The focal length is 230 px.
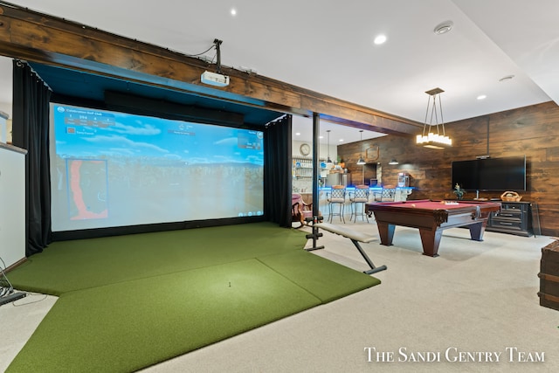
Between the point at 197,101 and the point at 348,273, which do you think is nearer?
the point at 348,273

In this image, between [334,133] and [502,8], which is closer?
[502,8]

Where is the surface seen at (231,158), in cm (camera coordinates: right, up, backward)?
(-131, 75, -633)

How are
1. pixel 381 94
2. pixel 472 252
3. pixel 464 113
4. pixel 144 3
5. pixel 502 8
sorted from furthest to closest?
pixel 464 113 → pixel 381 94 → pixel 472 252 → pixel 144 3 → pixel 502 8

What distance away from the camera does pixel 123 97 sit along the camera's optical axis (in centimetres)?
456

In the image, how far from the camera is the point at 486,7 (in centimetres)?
210

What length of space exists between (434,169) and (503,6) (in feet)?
19.6

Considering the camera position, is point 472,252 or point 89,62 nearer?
point 89,62

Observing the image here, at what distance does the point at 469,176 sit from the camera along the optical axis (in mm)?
6336

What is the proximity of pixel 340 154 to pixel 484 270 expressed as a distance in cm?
837

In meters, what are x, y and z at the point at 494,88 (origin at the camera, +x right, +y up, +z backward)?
(4.20, 1.91, -4.58)

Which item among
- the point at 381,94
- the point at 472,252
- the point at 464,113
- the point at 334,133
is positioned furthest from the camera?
the point at 334,133

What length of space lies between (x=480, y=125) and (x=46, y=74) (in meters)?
9.51

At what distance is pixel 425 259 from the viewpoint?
11.3ft

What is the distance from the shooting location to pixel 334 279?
273 centimetres

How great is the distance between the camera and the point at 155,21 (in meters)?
2.77

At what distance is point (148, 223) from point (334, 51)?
5.09 metres

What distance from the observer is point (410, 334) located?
1.76 metres

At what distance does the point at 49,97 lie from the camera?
14.2 feet

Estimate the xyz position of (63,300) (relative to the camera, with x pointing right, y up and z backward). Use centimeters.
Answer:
(-204, -107, -222)

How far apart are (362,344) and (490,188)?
260 inches

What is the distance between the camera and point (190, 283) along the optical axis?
261 cm

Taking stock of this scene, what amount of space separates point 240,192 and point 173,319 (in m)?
4.71
